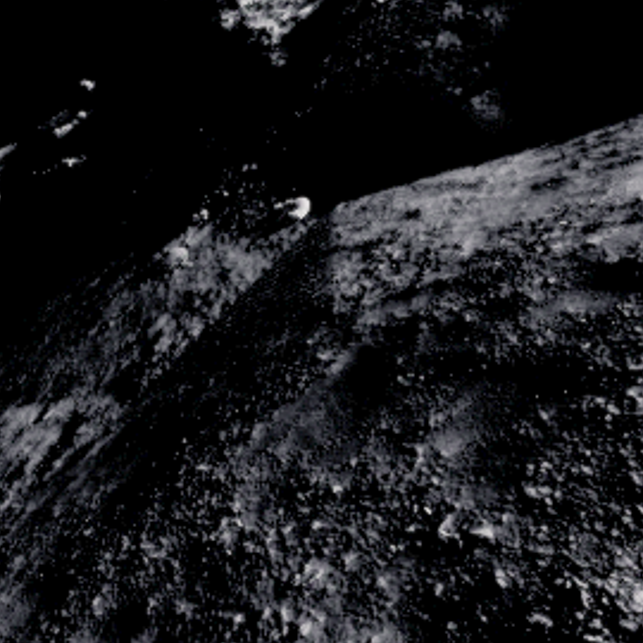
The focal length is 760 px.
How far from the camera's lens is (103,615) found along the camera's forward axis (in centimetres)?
498

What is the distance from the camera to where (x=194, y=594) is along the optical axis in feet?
15.3

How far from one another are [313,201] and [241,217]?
1.77 m

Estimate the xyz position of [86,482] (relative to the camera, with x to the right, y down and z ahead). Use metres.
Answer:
(-2.66, 1.83, 8.24)

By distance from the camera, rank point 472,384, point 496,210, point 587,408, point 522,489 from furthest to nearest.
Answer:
point 496,210 > point 472,384 > point 587,408 > point 522,489

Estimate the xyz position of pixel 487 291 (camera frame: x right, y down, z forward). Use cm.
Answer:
(136, -20, 661)

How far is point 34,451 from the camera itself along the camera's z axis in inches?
421

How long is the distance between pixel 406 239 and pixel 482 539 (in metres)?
6.52

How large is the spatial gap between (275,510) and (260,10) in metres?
26.5

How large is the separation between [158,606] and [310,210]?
11.2 metres

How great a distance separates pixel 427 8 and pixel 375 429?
55.9 feet

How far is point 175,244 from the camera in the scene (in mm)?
16807

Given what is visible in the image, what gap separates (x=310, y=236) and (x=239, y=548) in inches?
359

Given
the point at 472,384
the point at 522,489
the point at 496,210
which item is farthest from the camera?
the point at 496,210

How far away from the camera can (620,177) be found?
315 inches

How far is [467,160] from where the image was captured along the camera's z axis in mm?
13406

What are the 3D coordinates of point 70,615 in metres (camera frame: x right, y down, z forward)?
(-1.84, 2.16, 5.20)

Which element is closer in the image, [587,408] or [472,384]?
[587,408]

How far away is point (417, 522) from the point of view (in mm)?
4227

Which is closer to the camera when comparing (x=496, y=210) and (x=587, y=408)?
(x=587, y=408)

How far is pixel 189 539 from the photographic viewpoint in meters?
5.34

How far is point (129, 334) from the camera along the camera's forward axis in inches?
529
